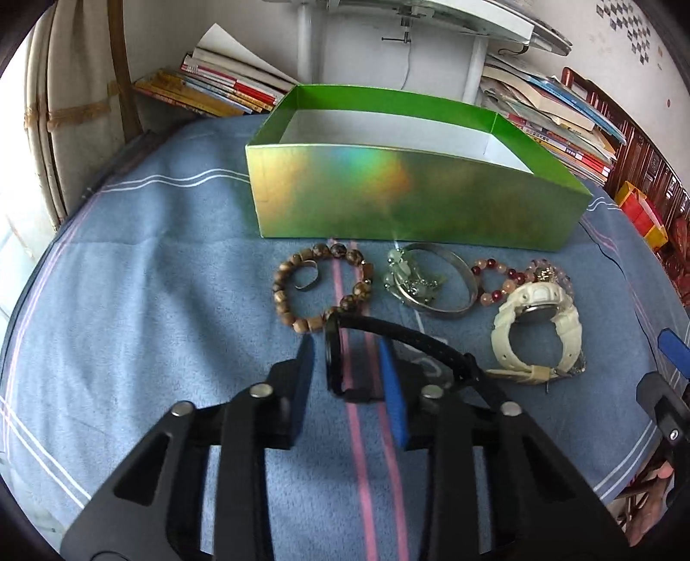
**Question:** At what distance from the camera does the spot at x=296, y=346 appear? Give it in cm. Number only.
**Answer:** 13.8

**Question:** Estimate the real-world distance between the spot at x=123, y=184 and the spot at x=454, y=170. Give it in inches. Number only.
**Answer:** 14.7

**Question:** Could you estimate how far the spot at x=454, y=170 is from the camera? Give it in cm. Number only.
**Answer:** 14.3

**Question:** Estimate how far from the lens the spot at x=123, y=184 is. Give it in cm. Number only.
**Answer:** 24.3

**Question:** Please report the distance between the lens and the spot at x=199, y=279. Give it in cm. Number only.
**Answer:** 16.0

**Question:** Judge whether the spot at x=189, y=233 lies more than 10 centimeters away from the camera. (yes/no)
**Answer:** Yes.

